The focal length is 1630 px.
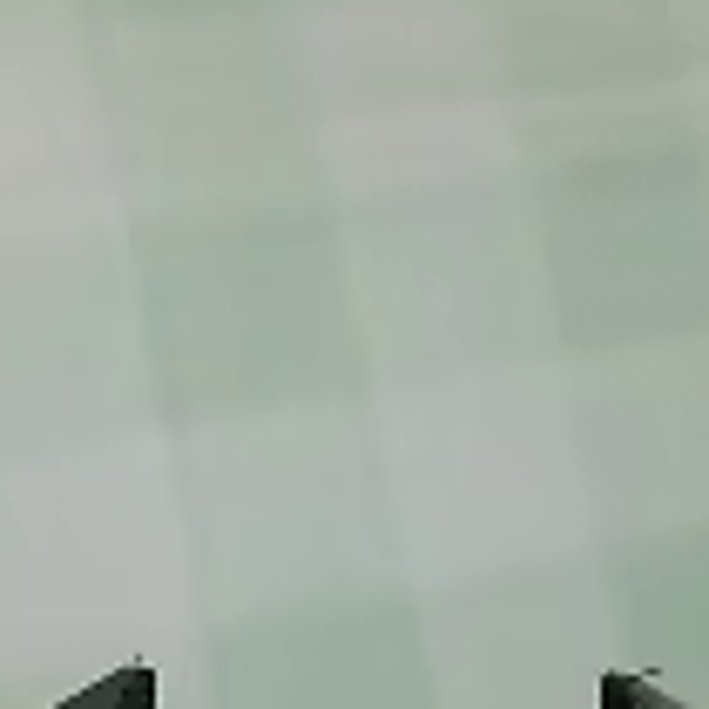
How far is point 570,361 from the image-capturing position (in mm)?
314

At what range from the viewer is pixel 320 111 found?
31.7 centimetres

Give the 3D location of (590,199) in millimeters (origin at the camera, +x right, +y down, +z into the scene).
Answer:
(47, -31, 323)

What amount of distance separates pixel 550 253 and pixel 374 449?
5.3cm

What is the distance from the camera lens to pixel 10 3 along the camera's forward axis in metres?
0.31

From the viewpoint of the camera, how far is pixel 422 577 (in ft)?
0.98

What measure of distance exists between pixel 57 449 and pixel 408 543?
0.217ft

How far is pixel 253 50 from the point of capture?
12.49 inches

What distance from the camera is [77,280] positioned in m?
0.30

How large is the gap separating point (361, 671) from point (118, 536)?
0.05 metres

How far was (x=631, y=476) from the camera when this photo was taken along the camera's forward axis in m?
0.31

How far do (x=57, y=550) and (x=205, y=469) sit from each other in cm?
3.0

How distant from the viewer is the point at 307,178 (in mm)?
313

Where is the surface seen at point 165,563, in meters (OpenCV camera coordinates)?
(-0.034, 0.037, 0.290)

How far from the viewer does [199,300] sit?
0.994ft

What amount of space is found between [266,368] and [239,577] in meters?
0.04

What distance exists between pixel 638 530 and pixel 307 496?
64 millimetres

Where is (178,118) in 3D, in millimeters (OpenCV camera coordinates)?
(-33, -44, 311)
